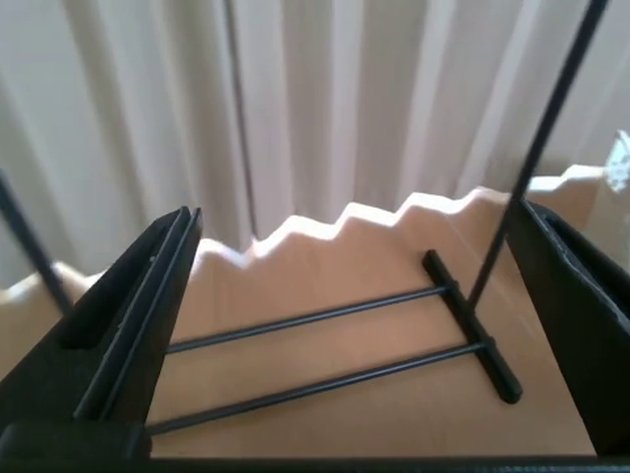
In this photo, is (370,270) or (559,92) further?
(370,270)

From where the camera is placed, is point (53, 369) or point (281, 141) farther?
point (281, 141)

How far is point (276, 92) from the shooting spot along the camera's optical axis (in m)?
0.906

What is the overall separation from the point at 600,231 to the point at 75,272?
1.237 meters

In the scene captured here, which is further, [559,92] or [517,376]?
[517,376]

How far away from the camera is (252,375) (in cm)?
90.1

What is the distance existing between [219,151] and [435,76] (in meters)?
0.535

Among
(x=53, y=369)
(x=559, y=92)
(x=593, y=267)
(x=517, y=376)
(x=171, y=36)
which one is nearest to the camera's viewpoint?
(x=53, y=369)

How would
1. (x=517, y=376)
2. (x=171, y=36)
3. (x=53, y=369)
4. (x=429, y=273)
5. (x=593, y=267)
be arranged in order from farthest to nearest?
(x=429, y=273) > (x=517, y=376) > (x=171, y=36) > (x=593, y=267) > (x=53, y=369)

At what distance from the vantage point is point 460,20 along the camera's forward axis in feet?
3.084

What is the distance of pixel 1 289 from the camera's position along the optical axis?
1017 millimetres

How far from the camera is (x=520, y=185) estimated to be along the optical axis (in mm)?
715

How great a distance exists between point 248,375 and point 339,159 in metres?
0.540

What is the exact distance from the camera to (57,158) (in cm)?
84.2

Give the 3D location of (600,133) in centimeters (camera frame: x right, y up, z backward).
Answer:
(86.1, 31.1, -126.8)

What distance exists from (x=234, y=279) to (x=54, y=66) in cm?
58.6

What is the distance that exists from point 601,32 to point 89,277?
1381mm

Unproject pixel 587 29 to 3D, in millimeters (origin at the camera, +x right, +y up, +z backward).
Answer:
(349, 265, -538)

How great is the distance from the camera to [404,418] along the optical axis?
33.02 inches

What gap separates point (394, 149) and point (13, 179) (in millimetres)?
840

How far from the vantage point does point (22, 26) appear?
0.683 meters

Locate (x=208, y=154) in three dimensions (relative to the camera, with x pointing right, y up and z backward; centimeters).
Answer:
(-23.3, 17.9, -93.7)

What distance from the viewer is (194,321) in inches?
39.26
